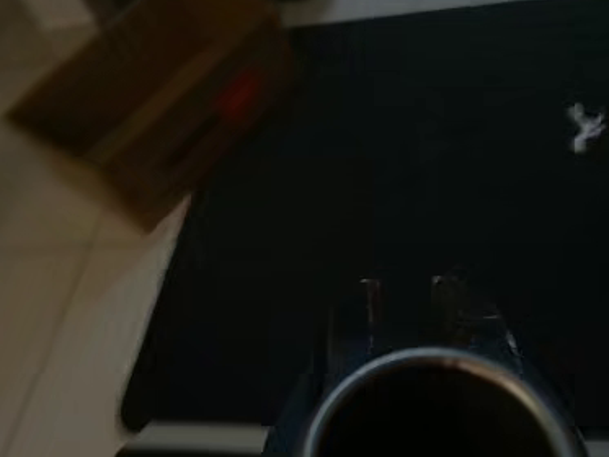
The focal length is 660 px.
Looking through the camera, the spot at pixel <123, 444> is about 37.6 in away.
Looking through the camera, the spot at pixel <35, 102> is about 50.4 in away.
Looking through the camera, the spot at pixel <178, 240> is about 45.9 in away.
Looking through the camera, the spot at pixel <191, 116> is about 46.0 in away.
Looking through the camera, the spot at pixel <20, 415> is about 43.3 in away.
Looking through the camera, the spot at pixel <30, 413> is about 43.1 in away.
